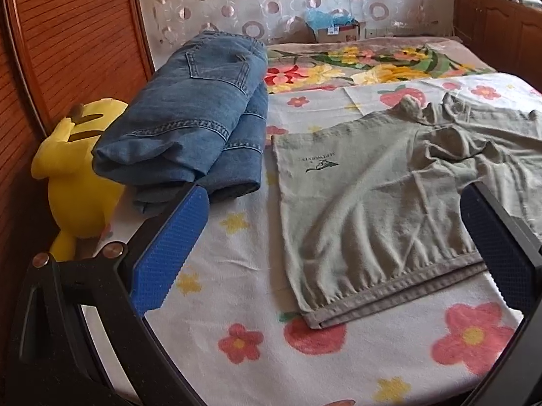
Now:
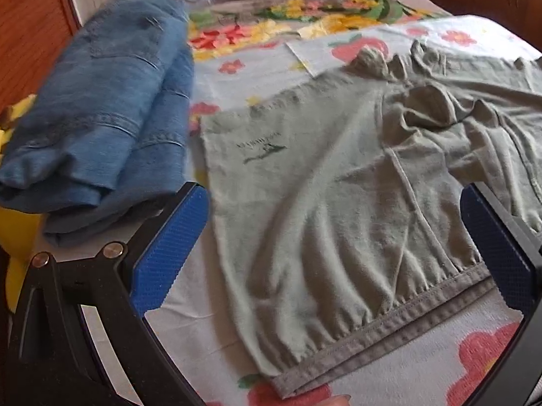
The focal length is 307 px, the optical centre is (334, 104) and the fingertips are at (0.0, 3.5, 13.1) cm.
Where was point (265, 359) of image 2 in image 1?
[303, 300]
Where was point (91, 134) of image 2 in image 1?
[195, 132]
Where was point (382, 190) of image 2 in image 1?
[405, 198]
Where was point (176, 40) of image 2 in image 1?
[258, 75]
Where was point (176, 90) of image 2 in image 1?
[256, 113]
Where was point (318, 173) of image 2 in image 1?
[360, 182]
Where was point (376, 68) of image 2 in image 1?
[413, 113]
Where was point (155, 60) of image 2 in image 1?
[244, 88]
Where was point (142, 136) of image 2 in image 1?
[230, 141]
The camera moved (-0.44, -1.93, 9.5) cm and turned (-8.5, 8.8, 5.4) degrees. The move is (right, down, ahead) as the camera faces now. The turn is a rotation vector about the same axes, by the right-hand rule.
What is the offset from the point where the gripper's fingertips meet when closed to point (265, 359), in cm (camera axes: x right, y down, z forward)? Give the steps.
Same point in image 1: (303, 300)
Lens distortion: too large to triangulate
Depth ≈ 12.7 cm
Right of the camera ≈ -4.0 cm
Down from the camera ≈ 14.6 cm
Offset = (right, down, depth) - fingertips = (-4.0, 14.6, 12.7) - (0.0, 3.5, 13.1) = (-4.0, 11.1, -0.4) cm
Would the fingertips close on that exact spot? no
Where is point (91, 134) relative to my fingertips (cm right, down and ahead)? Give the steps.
Same point in image 1: (195, 132)
Lens distortion: too large to triangulate
Depth ≈ 17.2 cm
Right of the camera ≈ -17.8 cm
Down from the camera ≈ 2.2 cm
Offset = (right, down, depth) - fingertips = (-17.8, 2.2, 17.2) - (0.0, 3.5, 13.1) = (-17.8, -1.3, 4.1) cm
Would the fingertips close on that exact spot? no
